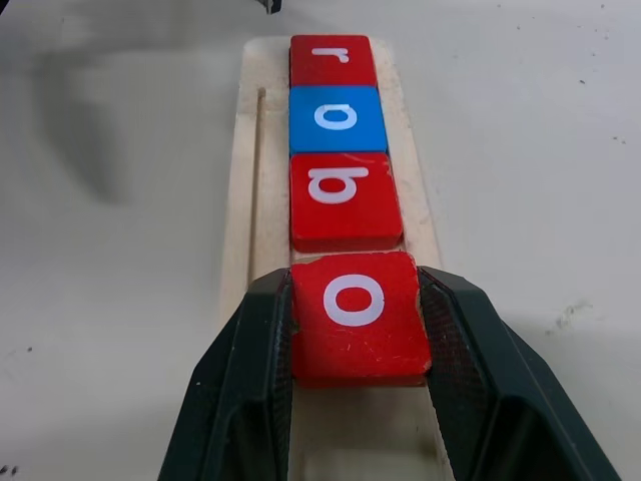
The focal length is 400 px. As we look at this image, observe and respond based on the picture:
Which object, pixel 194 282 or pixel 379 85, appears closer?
pixel 194 282

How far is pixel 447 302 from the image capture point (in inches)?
3.03

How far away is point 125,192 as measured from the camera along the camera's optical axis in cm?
12.6

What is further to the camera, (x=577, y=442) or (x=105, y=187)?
(x=105, y=187)

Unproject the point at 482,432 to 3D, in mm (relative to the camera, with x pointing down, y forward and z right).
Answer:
(31, 62, 26)

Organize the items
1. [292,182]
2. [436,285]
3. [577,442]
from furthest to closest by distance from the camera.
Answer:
[292,182]
[436,285]
[577,442]

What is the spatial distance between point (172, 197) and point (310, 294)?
62 millimetres

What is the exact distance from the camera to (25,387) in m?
0.096

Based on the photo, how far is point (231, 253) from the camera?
11.1cm

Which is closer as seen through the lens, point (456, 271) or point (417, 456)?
point (417, 456)

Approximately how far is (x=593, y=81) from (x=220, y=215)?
0.164 meters

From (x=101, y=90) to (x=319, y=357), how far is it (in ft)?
0.442

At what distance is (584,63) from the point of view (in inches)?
6.82

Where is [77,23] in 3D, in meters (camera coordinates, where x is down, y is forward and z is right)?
(-0.096, 0.176, -0.107)

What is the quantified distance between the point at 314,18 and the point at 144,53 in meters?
0.076

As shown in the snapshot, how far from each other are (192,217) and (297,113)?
0.159 ft

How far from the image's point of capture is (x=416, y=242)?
114 mm

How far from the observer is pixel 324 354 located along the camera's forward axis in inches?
3.29

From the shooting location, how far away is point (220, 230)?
12.0cm

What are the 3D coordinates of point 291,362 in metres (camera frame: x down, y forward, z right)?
(0.026, 0.083, -0.005)

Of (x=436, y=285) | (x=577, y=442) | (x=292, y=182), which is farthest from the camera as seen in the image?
(x=292, y=182)

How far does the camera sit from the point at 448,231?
0.125 m

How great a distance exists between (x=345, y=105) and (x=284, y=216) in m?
0.047
